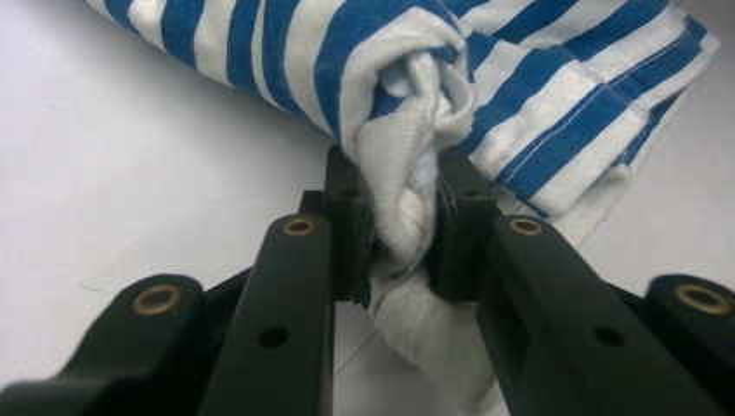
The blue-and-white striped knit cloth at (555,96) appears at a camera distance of 8.5 centimeters.
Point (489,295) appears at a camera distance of 7.4 centimeters.
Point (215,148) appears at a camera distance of 11.1 centimeters.
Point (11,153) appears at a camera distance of 10.2 centimeters.
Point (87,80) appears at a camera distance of 11.0 centimeters.
